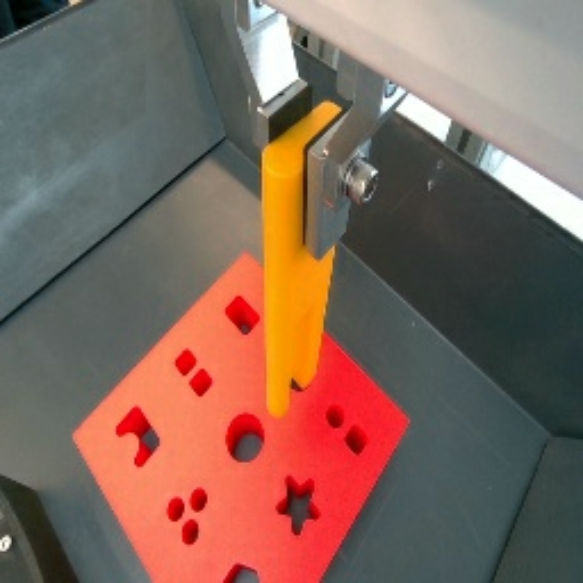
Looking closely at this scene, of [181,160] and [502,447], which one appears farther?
[181,160]

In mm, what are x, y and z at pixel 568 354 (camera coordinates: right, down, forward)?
(277, 46, 344)

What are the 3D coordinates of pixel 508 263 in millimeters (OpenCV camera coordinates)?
(225, -21, 353)

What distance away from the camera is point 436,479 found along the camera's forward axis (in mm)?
367

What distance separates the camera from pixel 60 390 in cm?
40.1

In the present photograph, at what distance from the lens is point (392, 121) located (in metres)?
0.39

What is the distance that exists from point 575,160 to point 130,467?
35.1 centimetres

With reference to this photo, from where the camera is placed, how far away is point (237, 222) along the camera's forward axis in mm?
510

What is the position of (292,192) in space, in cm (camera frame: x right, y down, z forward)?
(0.3, -2.6, 12.5)

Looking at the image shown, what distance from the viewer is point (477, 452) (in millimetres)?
379

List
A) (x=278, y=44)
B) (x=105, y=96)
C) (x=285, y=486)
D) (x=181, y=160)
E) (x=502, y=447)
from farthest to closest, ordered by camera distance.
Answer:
(x=181, y=160) → (x=105, y=96) → (x=502, y=447) → (x=285, y=486) → (x=278, y=44)

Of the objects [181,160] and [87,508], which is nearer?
[87,508]

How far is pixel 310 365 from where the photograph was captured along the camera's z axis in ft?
0.76

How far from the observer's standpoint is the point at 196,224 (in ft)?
1.66

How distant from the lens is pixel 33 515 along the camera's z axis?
322 millimetres

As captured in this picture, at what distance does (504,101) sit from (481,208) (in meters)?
0.34

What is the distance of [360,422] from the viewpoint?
13.42 inches

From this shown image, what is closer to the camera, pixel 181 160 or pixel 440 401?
pixel 440 401

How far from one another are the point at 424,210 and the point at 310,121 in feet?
0.99

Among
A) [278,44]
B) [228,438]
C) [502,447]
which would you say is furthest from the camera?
[502,447]

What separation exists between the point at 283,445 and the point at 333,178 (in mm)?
256

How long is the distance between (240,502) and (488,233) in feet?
1.01

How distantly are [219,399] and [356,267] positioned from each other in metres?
0.23
